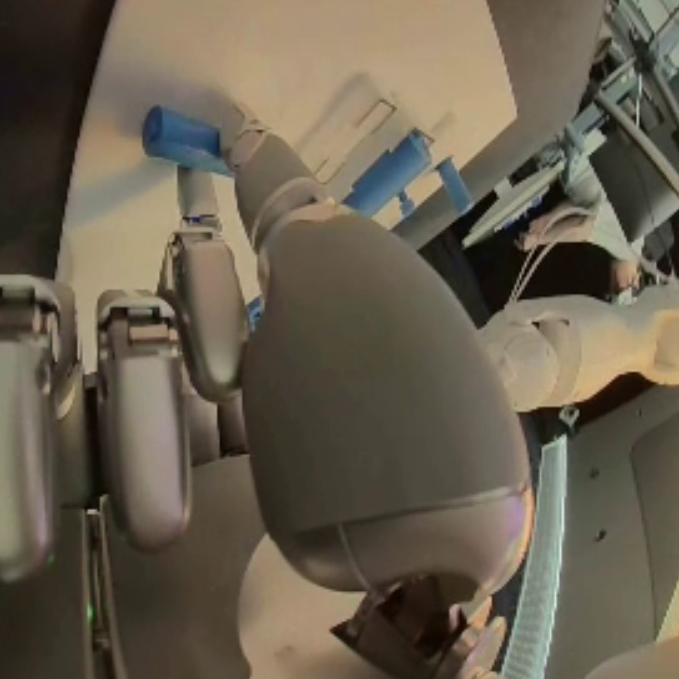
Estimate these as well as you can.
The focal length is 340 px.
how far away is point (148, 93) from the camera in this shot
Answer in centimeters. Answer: 8.1 cm
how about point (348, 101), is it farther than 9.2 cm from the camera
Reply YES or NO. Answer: YES
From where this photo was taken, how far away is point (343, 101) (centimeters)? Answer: 14.4 cm
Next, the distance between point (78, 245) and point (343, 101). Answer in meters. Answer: 0.138 m
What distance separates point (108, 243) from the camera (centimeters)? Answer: 13.1 cm
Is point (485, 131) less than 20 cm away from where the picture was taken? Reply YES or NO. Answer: NO
